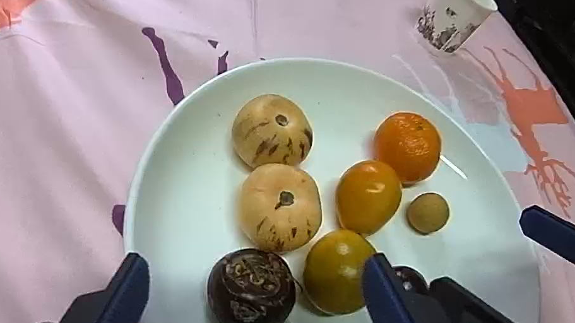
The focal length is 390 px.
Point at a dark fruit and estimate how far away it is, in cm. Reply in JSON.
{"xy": [251, 294], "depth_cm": 16.1}
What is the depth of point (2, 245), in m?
0.17
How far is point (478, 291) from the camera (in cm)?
21.2
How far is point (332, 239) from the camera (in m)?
0.18
